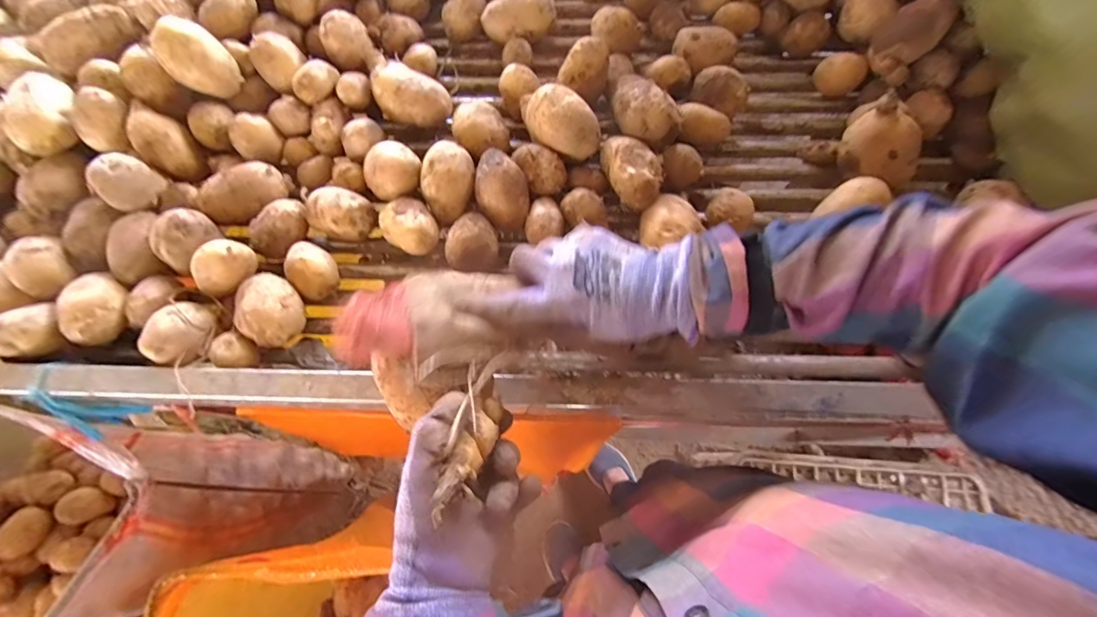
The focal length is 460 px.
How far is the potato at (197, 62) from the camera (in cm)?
47.9
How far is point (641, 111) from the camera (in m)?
0.44
